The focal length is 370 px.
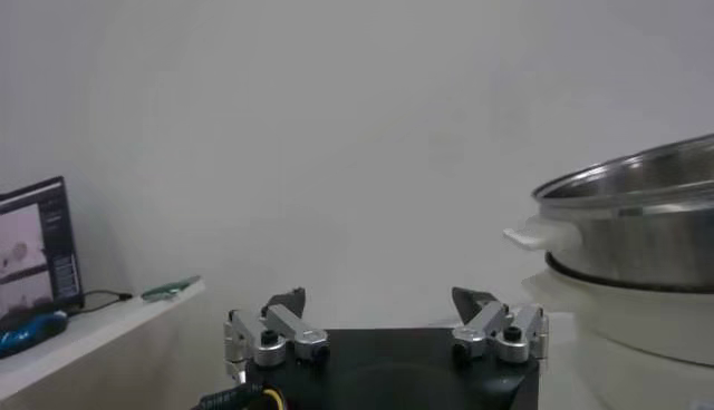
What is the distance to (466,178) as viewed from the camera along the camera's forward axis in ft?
2.095

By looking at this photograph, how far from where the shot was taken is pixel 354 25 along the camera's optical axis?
64.3cm

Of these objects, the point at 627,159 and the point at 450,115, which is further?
the point at 450,115

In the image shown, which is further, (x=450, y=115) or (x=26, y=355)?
(x=450, y=115)

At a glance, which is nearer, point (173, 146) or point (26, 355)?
point (26, 355)

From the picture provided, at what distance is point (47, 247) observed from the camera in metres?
0.667

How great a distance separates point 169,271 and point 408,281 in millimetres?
482

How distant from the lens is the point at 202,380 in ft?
2.448

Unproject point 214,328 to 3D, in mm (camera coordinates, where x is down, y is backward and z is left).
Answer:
(241, -734, 293)

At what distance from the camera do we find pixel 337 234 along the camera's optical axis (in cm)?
68.1

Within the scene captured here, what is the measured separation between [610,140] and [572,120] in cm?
7.0

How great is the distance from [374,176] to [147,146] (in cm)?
45.9

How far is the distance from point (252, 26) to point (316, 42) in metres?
0.126

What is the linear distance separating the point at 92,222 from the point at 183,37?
16.76 inches

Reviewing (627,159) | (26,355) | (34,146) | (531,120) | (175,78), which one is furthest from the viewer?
(34,146)

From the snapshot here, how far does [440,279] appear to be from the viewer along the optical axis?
66.0cm

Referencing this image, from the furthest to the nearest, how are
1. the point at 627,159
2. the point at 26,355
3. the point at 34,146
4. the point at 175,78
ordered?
the point at 34,146, the point at 175,78, the point at 627,159, the point at 26,355

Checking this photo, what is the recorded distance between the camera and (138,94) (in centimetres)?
72.0

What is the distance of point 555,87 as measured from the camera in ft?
1.984

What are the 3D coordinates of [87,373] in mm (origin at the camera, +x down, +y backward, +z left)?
(359, -787, 593)

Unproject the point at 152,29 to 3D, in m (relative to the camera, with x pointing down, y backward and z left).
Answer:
(-0.347, -0.703, 0.404)

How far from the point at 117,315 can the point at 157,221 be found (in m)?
0.295

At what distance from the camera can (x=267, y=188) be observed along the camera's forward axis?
694 mm
